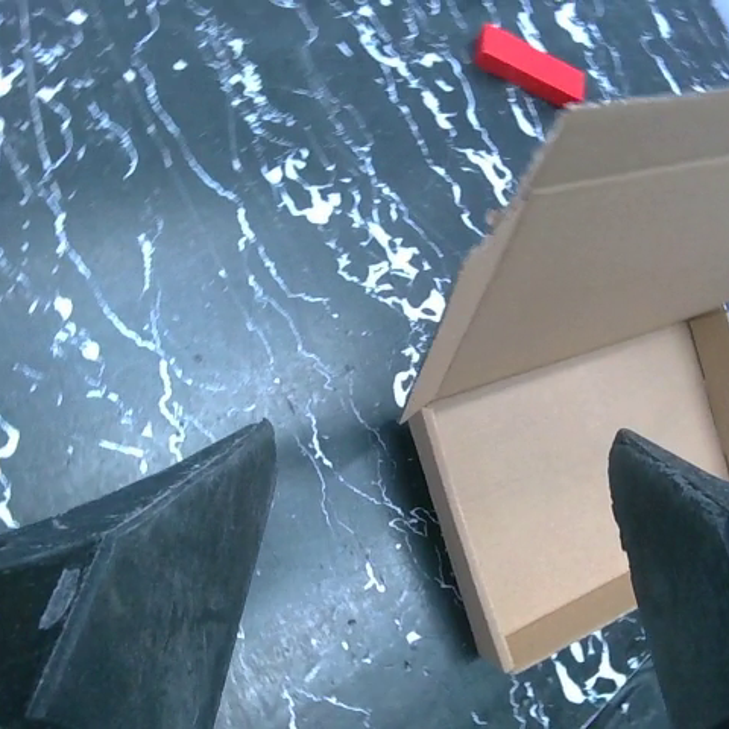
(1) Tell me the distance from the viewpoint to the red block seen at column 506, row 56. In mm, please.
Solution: 413 mm.
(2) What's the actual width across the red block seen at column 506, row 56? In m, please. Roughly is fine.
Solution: 0.03 m.
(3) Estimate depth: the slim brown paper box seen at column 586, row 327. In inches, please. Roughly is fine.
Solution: 11 in.
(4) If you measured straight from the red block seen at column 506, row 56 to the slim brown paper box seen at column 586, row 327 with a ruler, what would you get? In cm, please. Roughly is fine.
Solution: 24 cm.
